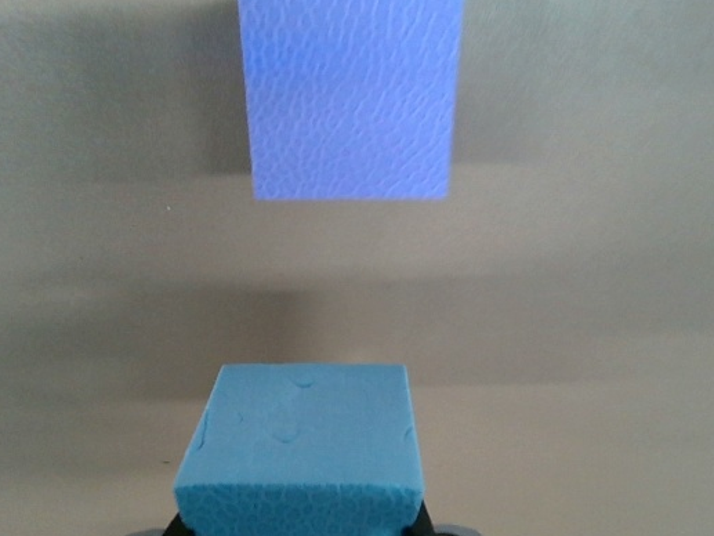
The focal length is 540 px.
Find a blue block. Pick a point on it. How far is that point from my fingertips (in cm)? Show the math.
Where the fingertips would meet: at (308, 497), depth ≈ 16.4 cm
Blue block: at (350, 55), depth ≈ 14.4 cm
Ahead = object depth − fingertip depth = 14.4 − 16.4 = -2.0 cm
Right of the fingertips ≈ 1.3 cm
Down from the fingertips ≈ -12.7 cm
Distance = √(ahead² + right² + down²) = √((-2.0)² + 1.3² + (-12.7)²) = 12.9 cm
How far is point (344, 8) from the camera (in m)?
0.138
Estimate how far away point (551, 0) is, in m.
0.192
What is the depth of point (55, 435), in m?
0.292
